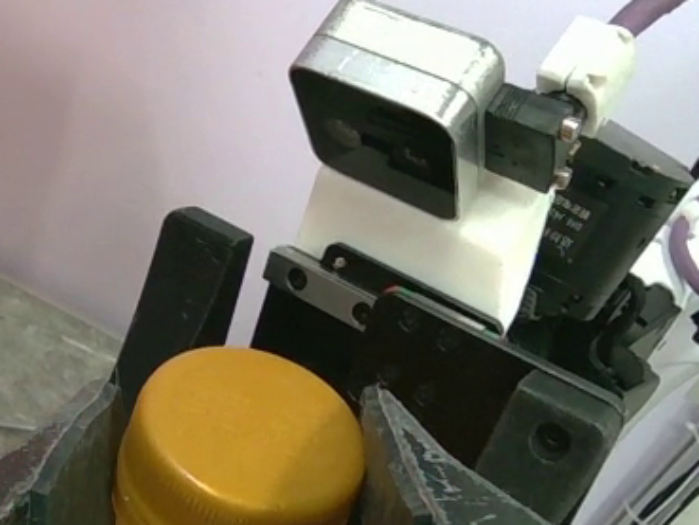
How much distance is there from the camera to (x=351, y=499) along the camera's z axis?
0.128 m

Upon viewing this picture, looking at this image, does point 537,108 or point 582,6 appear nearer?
point 537,108

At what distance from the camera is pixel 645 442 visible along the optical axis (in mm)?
864

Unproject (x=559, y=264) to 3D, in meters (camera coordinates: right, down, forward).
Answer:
(0.062, 0.001, 0.250)

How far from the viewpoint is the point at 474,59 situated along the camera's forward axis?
17.4 centimetres

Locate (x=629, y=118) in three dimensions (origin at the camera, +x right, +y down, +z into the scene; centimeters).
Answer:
(25.7, -13.2, 78.6)

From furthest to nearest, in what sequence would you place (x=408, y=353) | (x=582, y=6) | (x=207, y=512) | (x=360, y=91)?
1. (x=582, y=6)
2. (x=408, y=353)
3. (x=360, y=91)
4. (x=207, y=512)

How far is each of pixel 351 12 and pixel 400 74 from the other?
2.0 cm

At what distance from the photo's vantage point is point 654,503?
0.855 metres

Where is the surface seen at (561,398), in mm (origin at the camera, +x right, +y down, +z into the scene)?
(45, 29, 178)

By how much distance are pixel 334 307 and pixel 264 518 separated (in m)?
0.093

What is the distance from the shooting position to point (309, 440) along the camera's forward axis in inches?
5.18

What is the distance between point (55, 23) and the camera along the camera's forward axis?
75.6cm

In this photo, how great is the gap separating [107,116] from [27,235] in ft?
0.527

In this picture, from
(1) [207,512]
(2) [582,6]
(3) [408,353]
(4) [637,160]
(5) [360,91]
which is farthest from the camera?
(2) [582,6]

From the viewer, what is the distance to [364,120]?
0.182m

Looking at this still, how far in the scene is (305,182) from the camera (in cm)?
79.4

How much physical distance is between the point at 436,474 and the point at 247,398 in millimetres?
44

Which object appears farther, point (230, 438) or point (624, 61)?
point (624, 61)

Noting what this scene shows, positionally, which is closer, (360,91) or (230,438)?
(230,438)

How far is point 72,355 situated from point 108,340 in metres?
0.056

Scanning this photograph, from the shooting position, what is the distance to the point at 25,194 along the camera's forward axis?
0.817m

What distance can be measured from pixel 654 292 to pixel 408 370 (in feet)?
0.621
